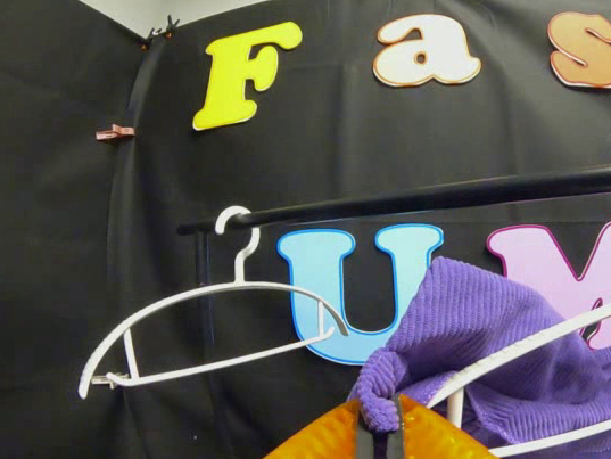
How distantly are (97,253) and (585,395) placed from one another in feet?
3.250

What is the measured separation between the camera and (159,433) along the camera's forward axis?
0.785 metres

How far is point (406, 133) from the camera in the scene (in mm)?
695

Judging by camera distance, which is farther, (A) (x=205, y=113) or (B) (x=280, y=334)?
(A) (x=205, y=113)

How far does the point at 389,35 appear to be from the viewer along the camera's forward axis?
28.58 inches

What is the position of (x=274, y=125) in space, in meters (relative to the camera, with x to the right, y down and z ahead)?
(-0.076, -0.263, 0.792)

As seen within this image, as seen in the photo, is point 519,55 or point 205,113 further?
point 205,113

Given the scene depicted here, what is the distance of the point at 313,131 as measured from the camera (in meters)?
0.761

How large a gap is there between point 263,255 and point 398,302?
294 mm

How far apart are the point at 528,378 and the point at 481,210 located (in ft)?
1.720

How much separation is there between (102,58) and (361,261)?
3.220 ft

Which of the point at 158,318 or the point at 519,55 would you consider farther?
the point at 158,318

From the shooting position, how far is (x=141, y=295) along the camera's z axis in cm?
85.0

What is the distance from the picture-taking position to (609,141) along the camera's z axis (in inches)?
20.83

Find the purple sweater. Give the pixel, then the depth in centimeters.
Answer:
[561,373], 14.3 centimeters

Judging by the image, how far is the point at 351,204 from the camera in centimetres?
27.9

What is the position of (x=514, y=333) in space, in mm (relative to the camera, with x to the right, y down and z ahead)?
(92, 54, 138)

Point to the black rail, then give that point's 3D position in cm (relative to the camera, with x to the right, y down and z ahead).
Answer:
(515, 188), at (12.4, -2.8, 18.9)

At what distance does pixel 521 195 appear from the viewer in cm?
18.8
